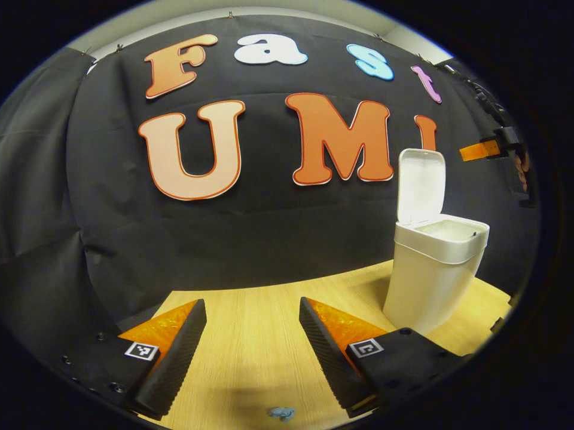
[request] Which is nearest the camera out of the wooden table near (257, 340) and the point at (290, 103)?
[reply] Should be the wooden table near (257, 340).
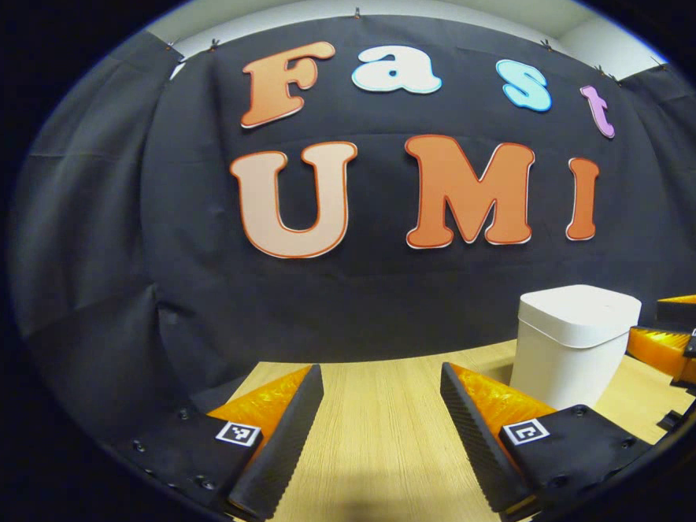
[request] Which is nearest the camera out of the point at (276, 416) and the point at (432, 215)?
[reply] Should be the point at (276, 416).
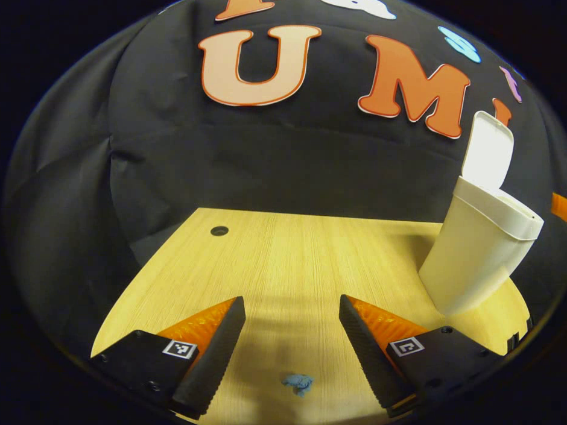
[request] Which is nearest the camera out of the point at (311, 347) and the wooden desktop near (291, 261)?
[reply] Should be the point at (311, 347).
